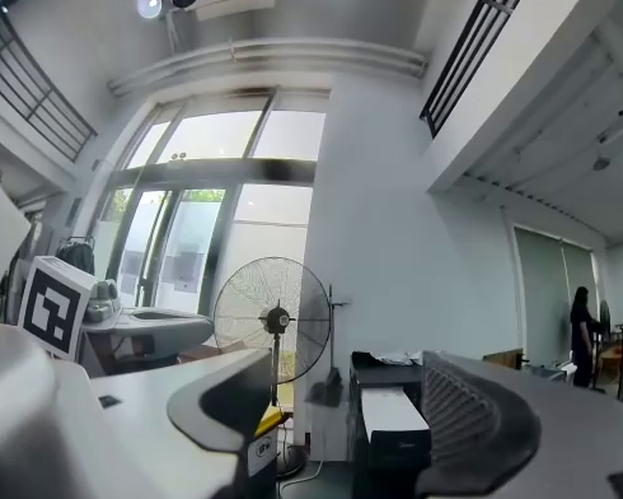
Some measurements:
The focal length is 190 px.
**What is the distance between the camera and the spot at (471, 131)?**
1.02 metres from the camera.

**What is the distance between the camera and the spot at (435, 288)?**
1.44 metres from the camera.

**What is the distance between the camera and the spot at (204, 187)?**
2.29 metres from the camera.

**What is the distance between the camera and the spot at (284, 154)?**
2.35 metres from the camera.

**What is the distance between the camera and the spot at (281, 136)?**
2.47 metres from the camera.

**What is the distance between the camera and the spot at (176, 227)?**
2.15 metres from the camera.

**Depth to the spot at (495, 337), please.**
Maybe 1.24 metres.

